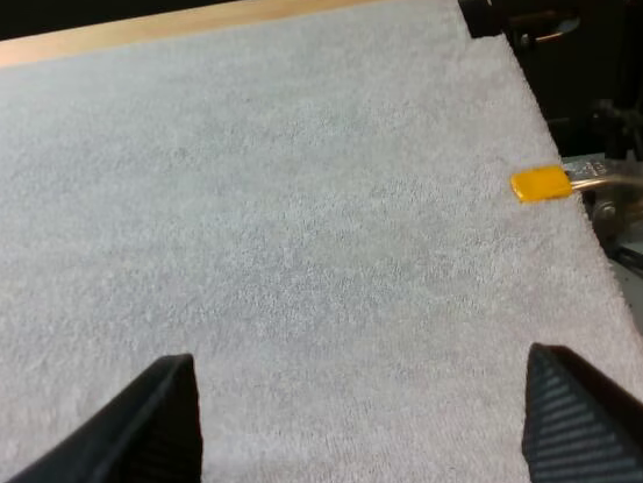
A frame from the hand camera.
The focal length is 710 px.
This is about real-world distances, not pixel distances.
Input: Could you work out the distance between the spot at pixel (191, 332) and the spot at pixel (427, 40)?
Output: 342 mm.
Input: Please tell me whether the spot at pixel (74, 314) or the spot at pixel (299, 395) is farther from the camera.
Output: The spot at pixel (74, 314).
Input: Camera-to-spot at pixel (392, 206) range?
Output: 477 mm.
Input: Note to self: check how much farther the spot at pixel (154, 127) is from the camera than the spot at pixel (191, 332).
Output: 173 mm.
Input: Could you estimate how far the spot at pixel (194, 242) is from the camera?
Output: 492 mm.
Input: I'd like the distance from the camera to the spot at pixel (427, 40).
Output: 618 mm.
